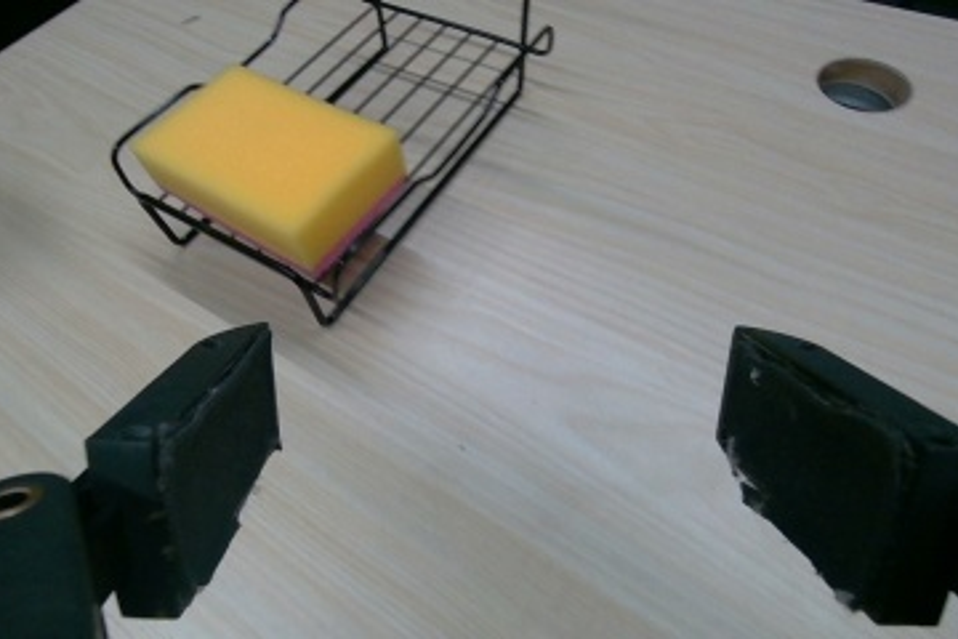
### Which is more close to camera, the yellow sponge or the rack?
yellow sponge

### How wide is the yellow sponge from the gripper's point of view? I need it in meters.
0.071

